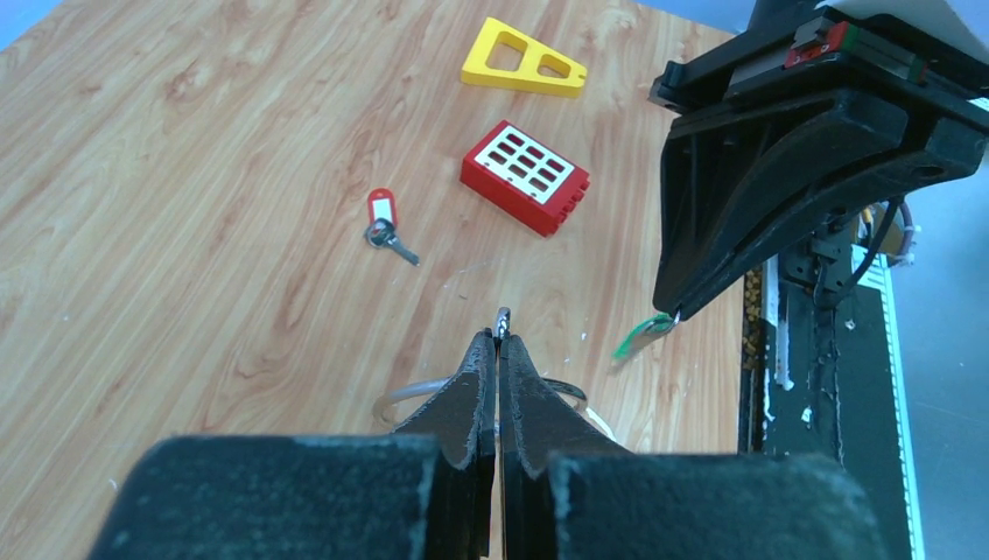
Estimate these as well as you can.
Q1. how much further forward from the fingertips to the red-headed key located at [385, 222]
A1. about 22.7 cm

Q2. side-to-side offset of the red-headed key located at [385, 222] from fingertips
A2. left 9.9 cm

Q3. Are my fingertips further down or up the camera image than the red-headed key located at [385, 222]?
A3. down

